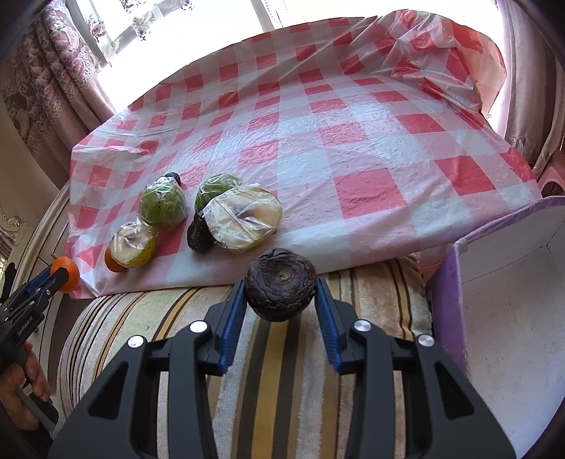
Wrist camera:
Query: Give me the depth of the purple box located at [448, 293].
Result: about 11.3 cm
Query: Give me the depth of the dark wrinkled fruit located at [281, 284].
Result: about 11.2 cm
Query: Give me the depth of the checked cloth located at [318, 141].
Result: about 25.2 cm
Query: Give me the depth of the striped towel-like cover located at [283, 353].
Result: about 11.2 cm
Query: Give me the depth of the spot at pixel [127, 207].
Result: about 34.1 cm
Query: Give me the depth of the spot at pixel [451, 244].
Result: about 13.3 cm
